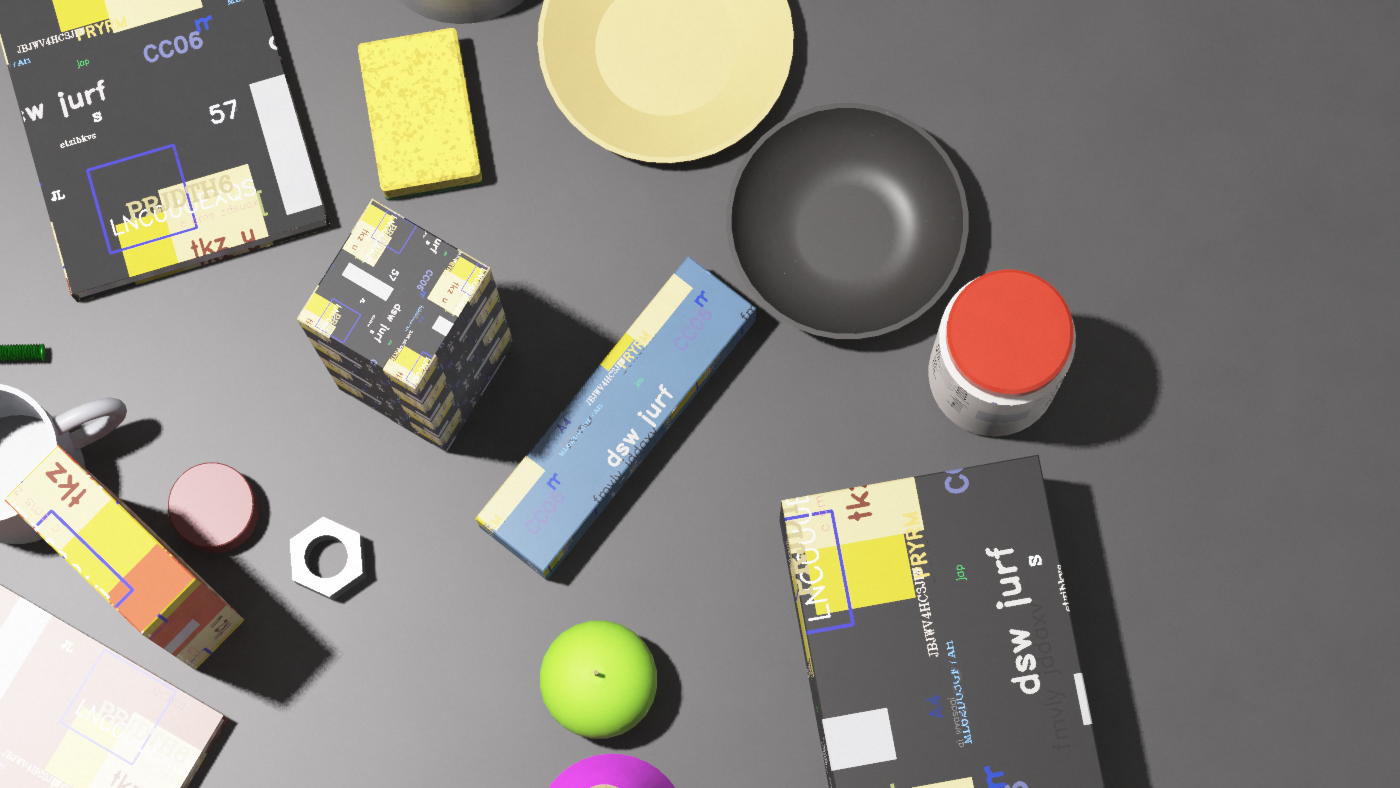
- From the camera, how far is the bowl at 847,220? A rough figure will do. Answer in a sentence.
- Relative to the camera, the bowl at 847,220 sits at a depth of 6 ft.
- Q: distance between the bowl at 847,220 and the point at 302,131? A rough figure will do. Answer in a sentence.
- Going straight from the bowl at 847,220 to the point at 302,131 covers 1 ft.
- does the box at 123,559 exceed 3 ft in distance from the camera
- yes
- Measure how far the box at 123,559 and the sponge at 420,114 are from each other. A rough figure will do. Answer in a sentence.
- The box at 123,559 and the sponge at 420,114 are 1 ft apart.
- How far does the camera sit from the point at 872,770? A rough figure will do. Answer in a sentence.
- Along the camera's viewing axis, the point at 872,770 is 6 ft out.
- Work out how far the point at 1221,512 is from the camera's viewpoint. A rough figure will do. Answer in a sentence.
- The depth of the point at 1221,512 is 6 ft.
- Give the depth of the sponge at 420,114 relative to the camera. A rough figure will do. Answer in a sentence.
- The scene depth at the sponge at 420,114 is 6 ft.
